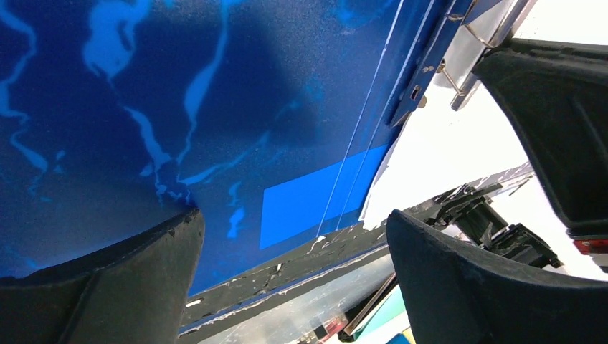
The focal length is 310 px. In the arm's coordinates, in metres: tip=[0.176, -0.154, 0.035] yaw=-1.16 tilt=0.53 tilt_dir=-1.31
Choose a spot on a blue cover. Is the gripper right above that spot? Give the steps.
Blue cover: at (211, 105)
Spot straight below the gripper: (272, 179)
Error right in the image ≈ -0.018 m
Error up in the image ≈ 0.058 m
Image right, in the arm's axes = (cos(yaw), sin(yaw)) = (cos(-1.16), sin(-1.16)) = (0.399, -0.917)
Image up, in the arm's axes = (-sin(yaw), cos(yaw)) = (0.917, 0.399)
Move = error right * image right + error up * image up = -0.018 * (0.399, -0.917) + 0.058 * (0.917, 0.399) = (0.046, 0.040) m
Goal = tip + move = (0.176, -0.154) + (0.046, 0.040) = (0.222, -0.114) m
Distance to move = sqrt(0.046^2 + 0.040^2) = 0.061 m
Lined up (within 0.02 m)? 0.061 >= 0.02, so no
